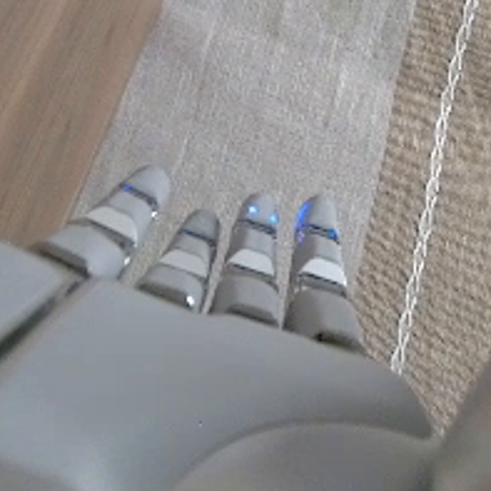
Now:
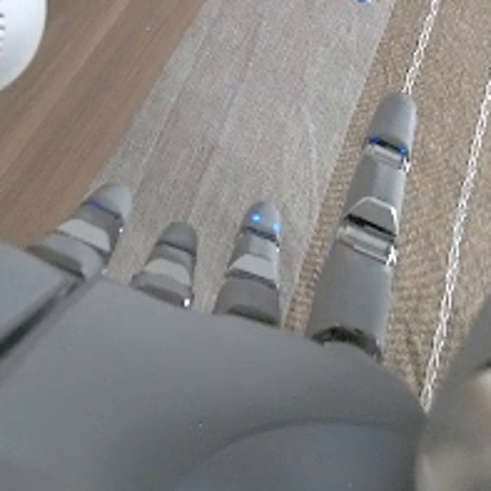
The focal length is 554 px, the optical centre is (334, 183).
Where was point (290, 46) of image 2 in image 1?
out of view
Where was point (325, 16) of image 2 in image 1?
out of view
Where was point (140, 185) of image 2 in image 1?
out of view
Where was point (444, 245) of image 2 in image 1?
out of view
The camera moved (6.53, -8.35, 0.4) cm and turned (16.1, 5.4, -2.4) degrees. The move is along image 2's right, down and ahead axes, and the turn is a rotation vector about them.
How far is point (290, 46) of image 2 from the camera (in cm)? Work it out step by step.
Match in image 1: out of view, so can't triangulate
Depth by eye ≈ 69.4 cm
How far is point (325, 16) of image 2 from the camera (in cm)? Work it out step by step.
Match in image 1: out of view, so can't triangulate
Depth by eye ≈ 72.8 cm
